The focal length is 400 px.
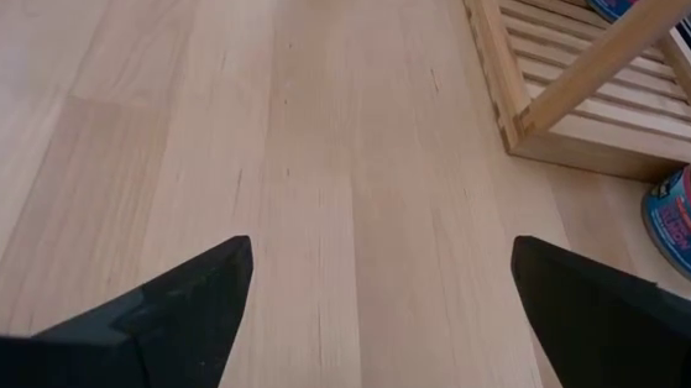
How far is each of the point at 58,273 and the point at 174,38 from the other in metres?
0.141

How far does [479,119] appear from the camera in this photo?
27.2cm

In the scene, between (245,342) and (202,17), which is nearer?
(245,342)

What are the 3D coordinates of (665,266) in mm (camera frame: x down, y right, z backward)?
(47, 209, -258)

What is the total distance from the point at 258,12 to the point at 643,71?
363mm

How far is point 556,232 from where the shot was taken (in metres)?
0.243

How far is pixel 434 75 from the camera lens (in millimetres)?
281

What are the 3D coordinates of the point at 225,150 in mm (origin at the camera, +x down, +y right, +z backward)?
(-22, -60, -200)

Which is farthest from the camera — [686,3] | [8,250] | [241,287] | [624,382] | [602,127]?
[602,127]

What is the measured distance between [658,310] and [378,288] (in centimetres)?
13.1

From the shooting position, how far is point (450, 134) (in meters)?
0.257

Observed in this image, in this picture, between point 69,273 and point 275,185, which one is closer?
point 69,273

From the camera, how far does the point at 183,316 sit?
0.228 feet

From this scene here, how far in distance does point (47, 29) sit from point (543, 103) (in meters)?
0.276

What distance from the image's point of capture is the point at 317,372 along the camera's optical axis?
0.161 m

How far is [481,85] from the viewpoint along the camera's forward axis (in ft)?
0.960

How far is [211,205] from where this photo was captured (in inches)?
7.19

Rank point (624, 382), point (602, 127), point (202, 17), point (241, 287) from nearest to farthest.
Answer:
point (624, 382)
point (241, 287)
point (202, 17)
point (602, 127)

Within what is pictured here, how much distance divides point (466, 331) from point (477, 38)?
0.233 metres

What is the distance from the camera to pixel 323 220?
0.197 metres

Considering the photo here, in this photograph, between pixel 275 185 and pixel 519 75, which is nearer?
pixel 275 185

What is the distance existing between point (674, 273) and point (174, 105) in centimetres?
32.1

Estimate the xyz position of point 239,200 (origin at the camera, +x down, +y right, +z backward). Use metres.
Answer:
(0.003, -0.050, -0.188)
